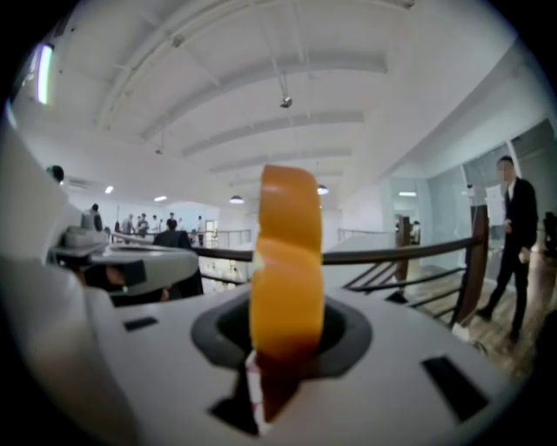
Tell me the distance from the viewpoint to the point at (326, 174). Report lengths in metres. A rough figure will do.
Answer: 4.66 m.
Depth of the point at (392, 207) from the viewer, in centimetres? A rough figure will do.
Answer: 246 cm.
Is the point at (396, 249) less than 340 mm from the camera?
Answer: Nope.
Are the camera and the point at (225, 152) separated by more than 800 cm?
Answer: Nope.
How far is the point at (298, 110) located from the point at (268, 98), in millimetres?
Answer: 683 mm.
